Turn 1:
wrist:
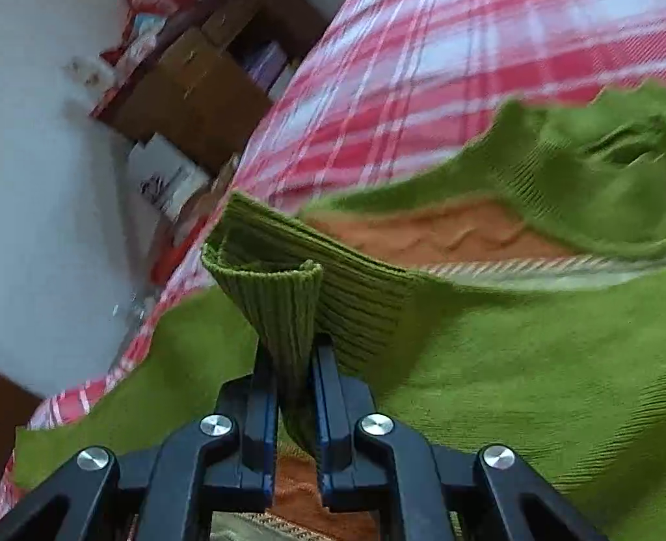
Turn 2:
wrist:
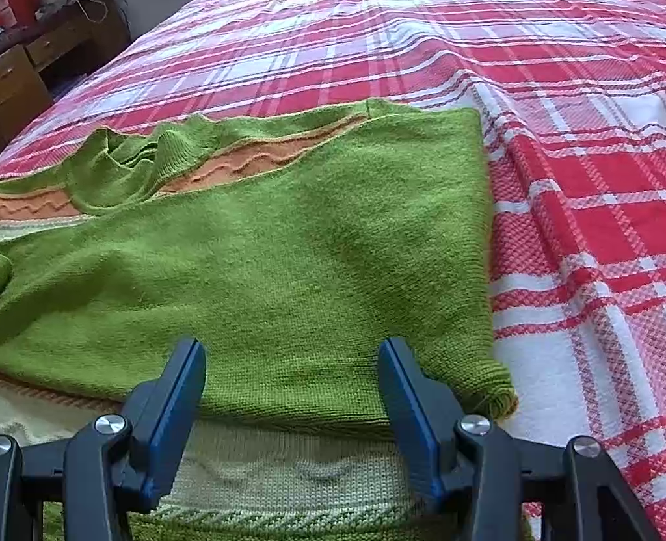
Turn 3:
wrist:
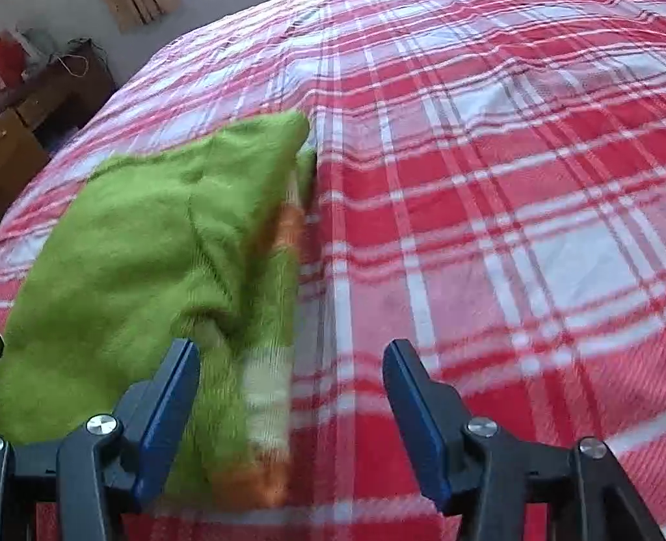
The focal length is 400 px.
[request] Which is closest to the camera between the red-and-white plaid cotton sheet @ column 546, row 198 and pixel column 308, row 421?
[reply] Pixel column 308, row 421
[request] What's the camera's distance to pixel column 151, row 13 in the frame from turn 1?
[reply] 147.0 cm
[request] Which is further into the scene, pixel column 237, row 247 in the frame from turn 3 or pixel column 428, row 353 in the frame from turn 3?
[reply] Pixel column 237, row 247 in the frame from turn 3
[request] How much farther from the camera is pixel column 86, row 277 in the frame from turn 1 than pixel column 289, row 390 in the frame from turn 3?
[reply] 130.9 cm
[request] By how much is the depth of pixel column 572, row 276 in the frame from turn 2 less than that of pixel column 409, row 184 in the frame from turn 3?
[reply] 10.5 cm
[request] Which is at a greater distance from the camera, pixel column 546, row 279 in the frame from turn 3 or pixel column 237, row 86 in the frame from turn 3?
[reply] Pixel column 237, row 86 in the frame from turn 3
